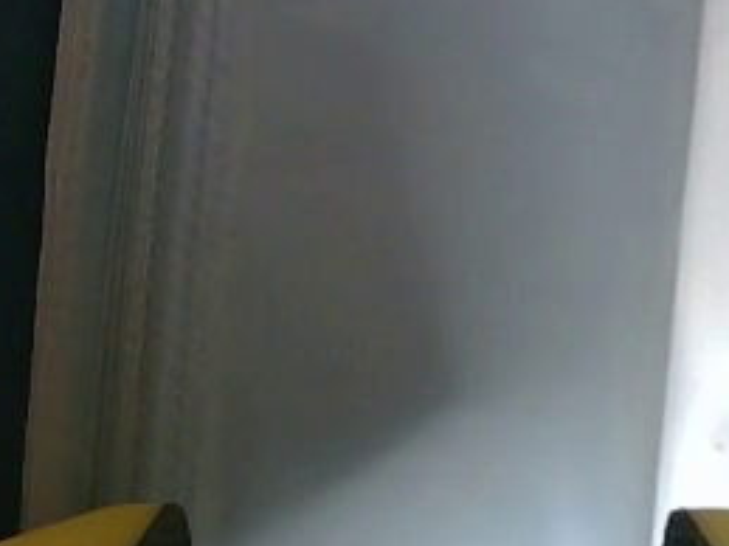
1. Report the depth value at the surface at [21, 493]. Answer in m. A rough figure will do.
0.10 m.
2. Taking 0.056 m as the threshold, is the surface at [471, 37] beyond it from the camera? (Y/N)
Y.
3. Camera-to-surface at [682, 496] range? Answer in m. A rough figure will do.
0.14 m.
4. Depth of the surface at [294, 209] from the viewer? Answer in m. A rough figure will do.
0.10 m.
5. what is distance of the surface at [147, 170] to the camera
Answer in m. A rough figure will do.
0.10 m.
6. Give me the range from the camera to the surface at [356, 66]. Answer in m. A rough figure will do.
0.10 m.
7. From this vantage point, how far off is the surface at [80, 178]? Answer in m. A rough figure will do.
0.10 m.
